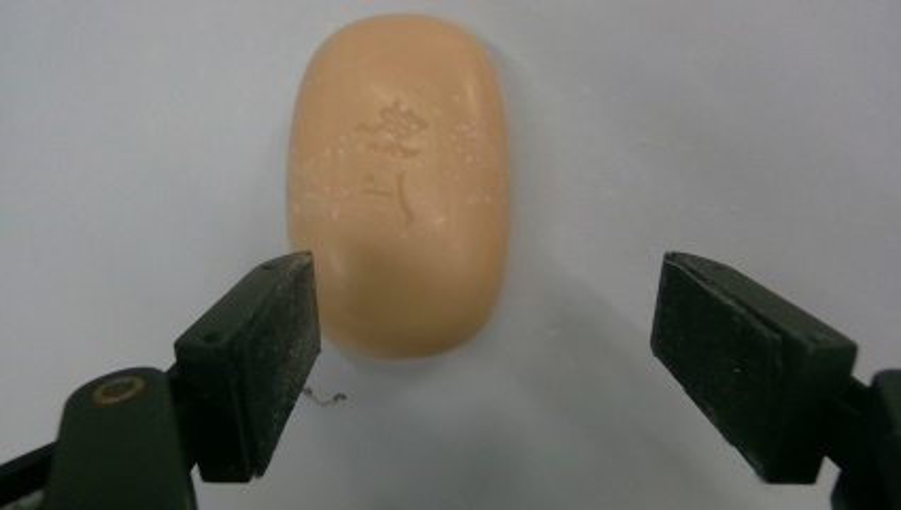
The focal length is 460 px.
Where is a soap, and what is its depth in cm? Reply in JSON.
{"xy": [398, 194], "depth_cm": 10.6}
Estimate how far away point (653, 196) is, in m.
0.129
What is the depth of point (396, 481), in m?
0.127
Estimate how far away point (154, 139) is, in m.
0.141
